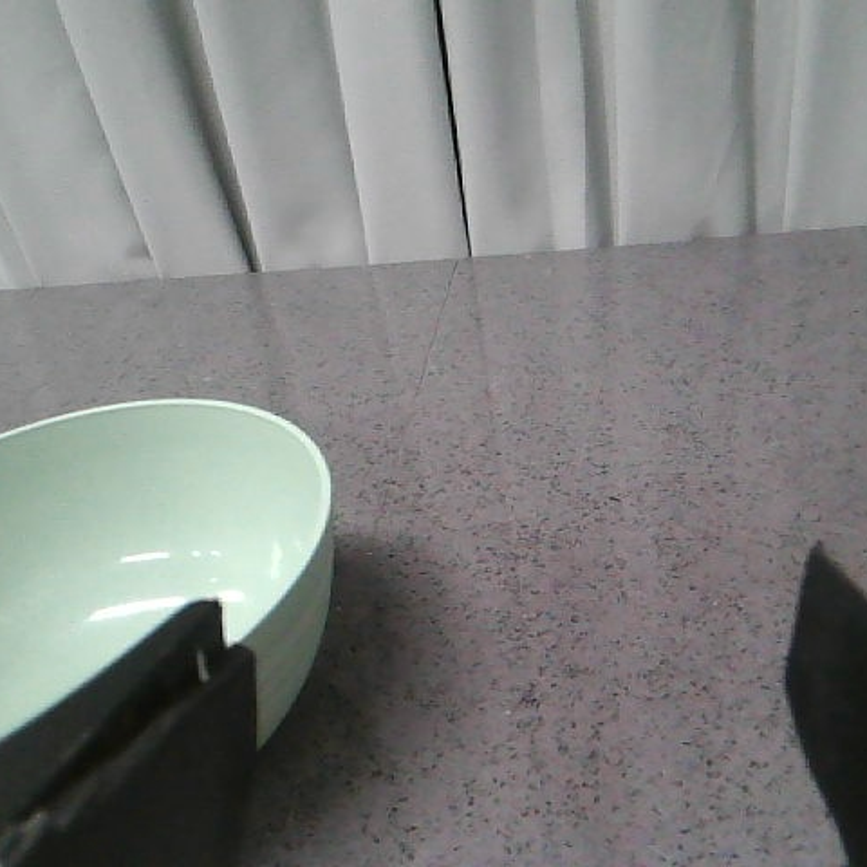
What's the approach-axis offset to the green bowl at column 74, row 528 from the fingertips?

Still 25.4 centimeters.

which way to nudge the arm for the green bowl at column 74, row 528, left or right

Left!

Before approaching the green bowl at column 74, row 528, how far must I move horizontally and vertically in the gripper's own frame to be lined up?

Move the gripper 19.1 centimeters to the left and 11.6 centimeters down.

